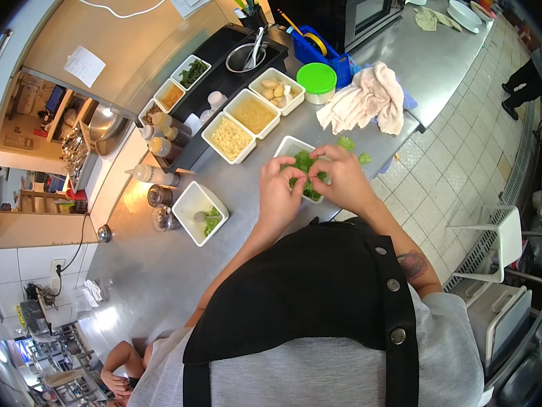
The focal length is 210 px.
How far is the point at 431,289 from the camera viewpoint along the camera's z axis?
0.262 meters

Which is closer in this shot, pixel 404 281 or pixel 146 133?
pixel 404 281

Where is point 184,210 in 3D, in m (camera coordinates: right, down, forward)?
(-0.245, 0.020, 0.562)

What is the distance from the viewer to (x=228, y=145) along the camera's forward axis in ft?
1.777

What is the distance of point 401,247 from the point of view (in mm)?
294

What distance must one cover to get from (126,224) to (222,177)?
0.497m

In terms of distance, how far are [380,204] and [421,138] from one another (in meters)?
1.378

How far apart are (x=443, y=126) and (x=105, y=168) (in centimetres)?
220.0

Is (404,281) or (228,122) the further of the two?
(228,122)

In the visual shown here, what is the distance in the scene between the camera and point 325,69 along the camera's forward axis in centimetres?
43.4

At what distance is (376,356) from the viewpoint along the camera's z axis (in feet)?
0.399

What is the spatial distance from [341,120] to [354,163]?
0.748 ft

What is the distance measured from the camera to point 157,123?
1.542 feet

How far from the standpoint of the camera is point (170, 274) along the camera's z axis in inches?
24.59

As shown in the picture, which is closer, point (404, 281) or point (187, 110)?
point (404, 281)

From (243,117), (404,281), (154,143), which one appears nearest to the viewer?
(404,281)

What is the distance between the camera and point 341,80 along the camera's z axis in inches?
18.76

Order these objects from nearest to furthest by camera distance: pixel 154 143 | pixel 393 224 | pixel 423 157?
pixel 393 224 → pixel 154 143 → pixel 423 157

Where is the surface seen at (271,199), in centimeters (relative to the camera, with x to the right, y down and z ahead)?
(0.1, -0.6, 33.4)

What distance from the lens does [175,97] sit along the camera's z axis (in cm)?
60.6

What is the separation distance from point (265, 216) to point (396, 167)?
49.53 inches

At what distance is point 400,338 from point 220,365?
0.522 ft

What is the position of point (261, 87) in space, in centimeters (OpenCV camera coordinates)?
(-2.5, -32.2, 51.8)
